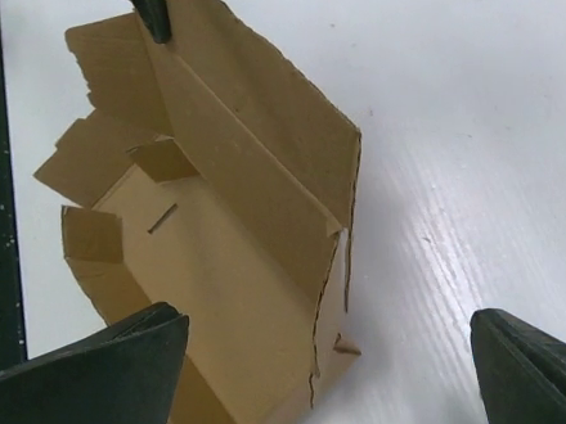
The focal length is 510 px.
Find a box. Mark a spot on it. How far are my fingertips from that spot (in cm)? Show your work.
Where the fingertips would meet: pixel (326, 319), depth ~ 14.9 cm
Box: pixel (223, 260), depth ~ 35.6 cm
Forward = object depth - fingertip depth = 35.6 - 14.9 = 20.7 cm
Right of the fingertips ~ -7.6 cm
Down from the fingertips ~ -1.5 cm
Distance = sqrt(forward**2 + right**2 + down**2) = sqrt(20.7**2 + (-7.6)**2 + (-1.5)**2) = 22.1 cm
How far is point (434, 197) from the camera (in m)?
0.34
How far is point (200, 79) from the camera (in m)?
0.23
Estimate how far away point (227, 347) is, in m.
0.34
